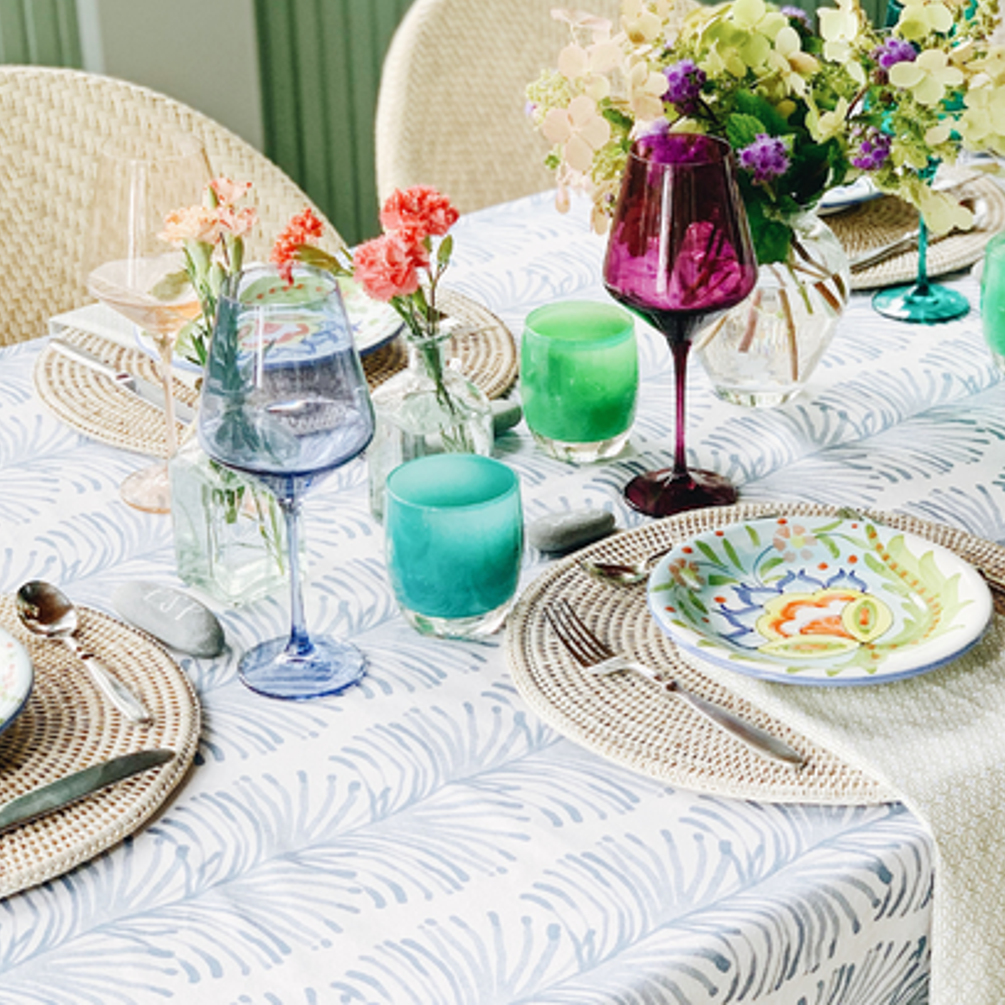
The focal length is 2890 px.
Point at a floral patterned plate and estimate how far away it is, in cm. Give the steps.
Location: (818, 601)
Opposite edges: (648, 591), (991, 611)
Size in the image = sqrt((991 - 648)^2 + (611 - 591)^2) = 344 px
Physical size: about 20.1 cm
Distance = focal length * physical size / size in the image = 2890 * 20.1 / 344 = 168.9 cm
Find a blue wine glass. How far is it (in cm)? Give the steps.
Location: (285, 438)
Opposite edges: (275, 270), (304, 695)
Size in the image = sqrt((304 - 275)^2 + (695 - 270)^2) = 426 px
Physical size: about 23.4 cm
Distance = focal length * physical size / size in the image = 2890 * 23.4 / 426 = 158.7 cm
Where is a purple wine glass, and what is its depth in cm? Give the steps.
Location: (677, 282)
Opposite edges: (677, 134), (677, 509)
Size in the image = 509 - 134 = 375 px
Physical size: about 23.0 cm
Distance = focal length * physical size / size in the image = 2890 * 23.0 / 375 = 177.3 cm
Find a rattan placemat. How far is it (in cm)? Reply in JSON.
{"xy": [665, 717], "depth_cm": 160.1}
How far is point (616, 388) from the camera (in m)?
1.900
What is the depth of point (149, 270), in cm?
180.2
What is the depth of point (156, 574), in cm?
178.3
